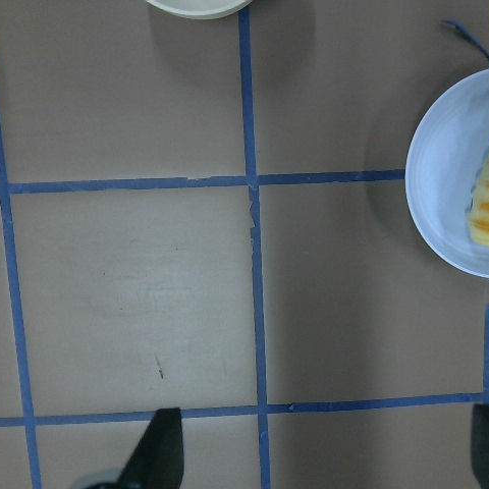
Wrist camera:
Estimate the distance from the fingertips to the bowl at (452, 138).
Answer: 37.7 cm.
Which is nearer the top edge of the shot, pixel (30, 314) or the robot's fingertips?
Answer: Pixel (30, 314).
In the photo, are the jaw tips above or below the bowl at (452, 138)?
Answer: Below.
